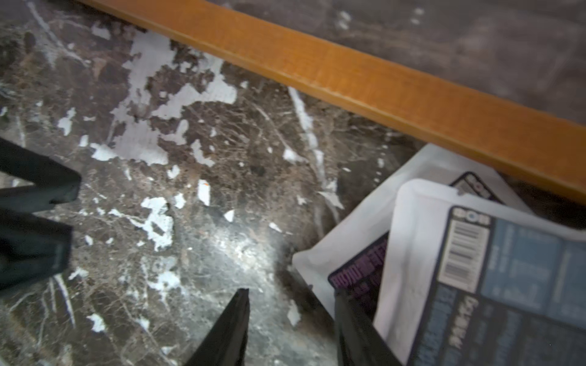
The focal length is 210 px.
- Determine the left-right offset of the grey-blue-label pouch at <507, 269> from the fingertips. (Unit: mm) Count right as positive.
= 85
